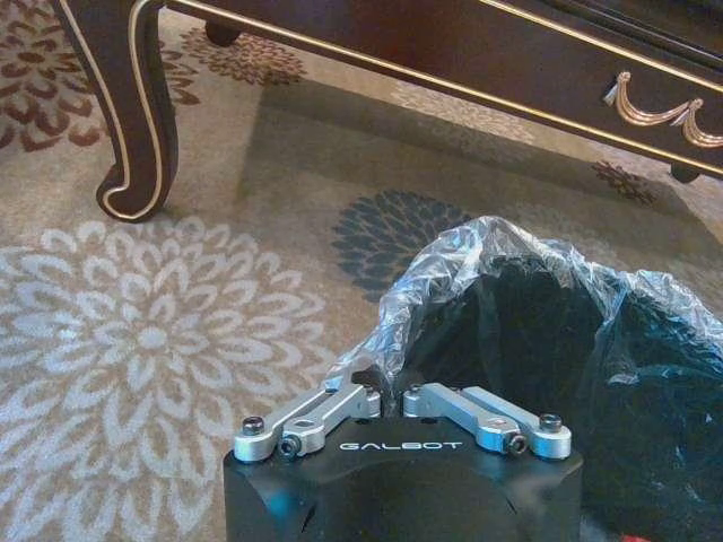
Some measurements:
Tell me the distance between the camera and the point at [120, 408]. [inches] No need to be exact. Format: JSON
Answer: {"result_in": 18}
Tell me the distance between the camera and the point at [72, 68]. [inches] No need to be exact. Format: JSON
Answer: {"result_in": 34}
In this image, which is closer: the point at [586, 131] or the point at [451, 29]? Format: JSON
Answer: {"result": "point at [451, 29]"}
quick check: the point at [59, 232] or the point at [552, 55] closer to cam? Format: JSON
Answer: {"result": "point at [552, 55]"}
Find the depth of the point at [9, 221]. [inches] No need to be exact. Format: JSON
Answer: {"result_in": 23}
how far is the point at [9, 221] from the point at [586, 131] in real life
[inches] No need to be exact. Format: JSON
Answer: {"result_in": 30}
